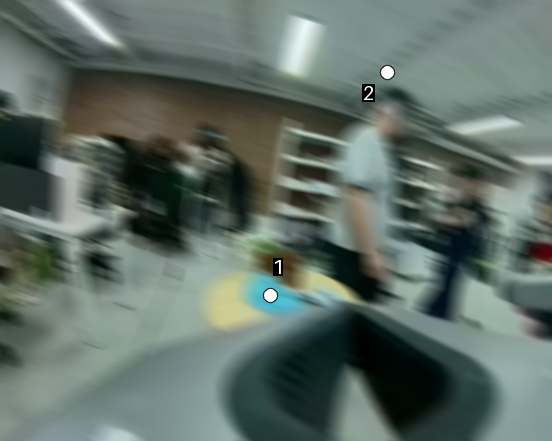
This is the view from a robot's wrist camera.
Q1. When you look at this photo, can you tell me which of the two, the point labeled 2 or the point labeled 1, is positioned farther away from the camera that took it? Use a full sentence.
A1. Comparing the point labeled 1 and the point labeled 2, the more distant object is the point labeled 2.

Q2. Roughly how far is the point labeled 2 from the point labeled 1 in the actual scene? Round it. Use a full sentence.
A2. As the crow flies, the point labeled 2 to the point labeled 1 is 3.1 metres.

